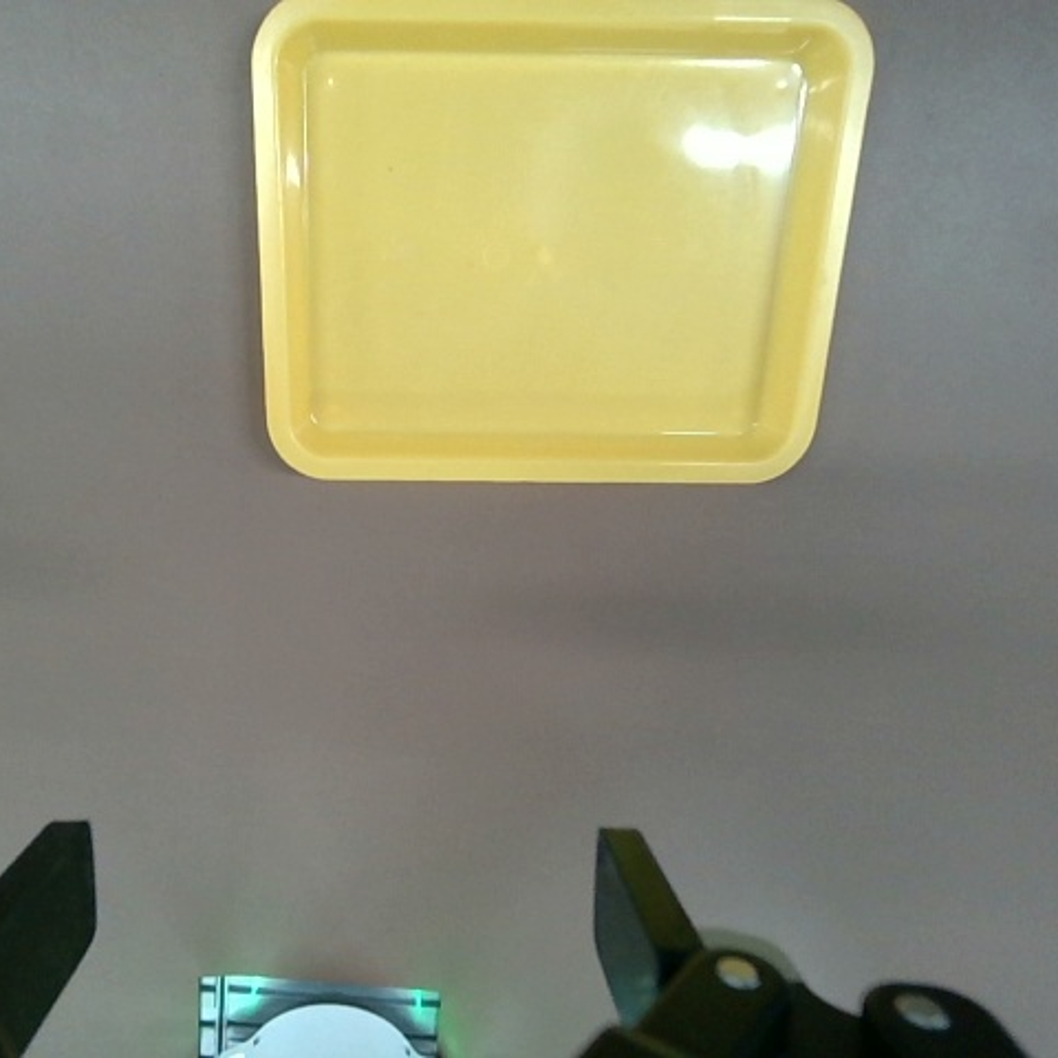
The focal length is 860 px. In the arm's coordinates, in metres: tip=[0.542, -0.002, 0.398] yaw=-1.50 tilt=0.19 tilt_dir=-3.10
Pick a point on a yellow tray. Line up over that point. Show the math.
Yellow tray: at (558, 219)
Going straight down, the gripper lands at: (387, 443)
Error right in the picture ≈ 0.103 m
Error up in the picture ≈ 0.132 m
Picture right, in the arm's axes = (cos(yaw), sin(yaw)) = (cos(-1.50), sin(-1.50)) = (0.071, -0.997)
Picture up, in the arm's axes = (-sin(yaw), cos(yaw)) = (0.997, 0.071)
Move = error right * picture right + error up * picture up = 0.103 * (0.071, -0.997) + 0.132 * (0.997, 0.071) = (0.139, -0.093) m
New position = tip + move = (0.542, -0.002) + (0.139, -0.093) = (0.681, -0.095) m
Length of the move = sqrt(0.139^2 + (-0.093)^2) = 0.167 m
Lined up before moving (within 0.02 m)? 0.167 >= 0.02, so no
